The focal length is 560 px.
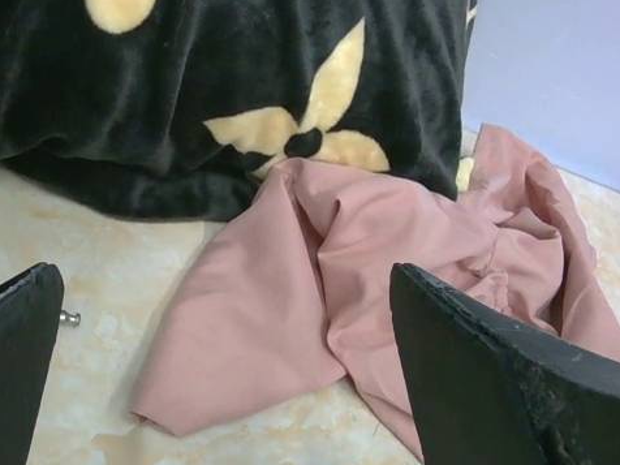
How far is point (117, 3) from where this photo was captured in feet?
0.984

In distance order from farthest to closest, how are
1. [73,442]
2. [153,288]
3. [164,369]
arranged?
[153,288] → [164,369] → [73,442]

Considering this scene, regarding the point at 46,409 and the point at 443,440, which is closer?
the point at 443,440

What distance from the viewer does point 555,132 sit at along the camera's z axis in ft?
2.722

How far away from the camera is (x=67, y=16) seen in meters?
0.287

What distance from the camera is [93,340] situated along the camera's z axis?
0.343 m

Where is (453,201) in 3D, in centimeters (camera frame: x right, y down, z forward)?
(12.6, -2.9, 53.0)

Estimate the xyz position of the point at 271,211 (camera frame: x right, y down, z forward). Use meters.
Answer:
(-0.029, -0.015, 0.411)

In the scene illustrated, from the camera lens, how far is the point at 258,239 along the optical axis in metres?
0.407

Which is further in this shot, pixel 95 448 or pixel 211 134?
pixel 211 134

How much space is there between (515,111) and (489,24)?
148 millimetres

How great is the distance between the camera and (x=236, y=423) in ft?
1.201

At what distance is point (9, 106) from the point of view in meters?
0.296

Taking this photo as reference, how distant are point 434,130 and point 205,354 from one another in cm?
26.1

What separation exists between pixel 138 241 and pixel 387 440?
0.230 m

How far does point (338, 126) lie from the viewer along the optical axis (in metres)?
0.426

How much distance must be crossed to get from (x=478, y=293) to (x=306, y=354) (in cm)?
15.7

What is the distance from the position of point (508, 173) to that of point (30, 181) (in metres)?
0.487

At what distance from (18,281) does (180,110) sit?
10.25 inches

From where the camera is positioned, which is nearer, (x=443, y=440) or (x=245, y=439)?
(x=443, y=440)

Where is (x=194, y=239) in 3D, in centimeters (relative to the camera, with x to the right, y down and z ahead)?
(-9.1, 0.5, 43.1)

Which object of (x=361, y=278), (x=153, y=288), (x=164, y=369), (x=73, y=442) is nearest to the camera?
(x=73, y=442)

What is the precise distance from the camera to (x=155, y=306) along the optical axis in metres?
0.380
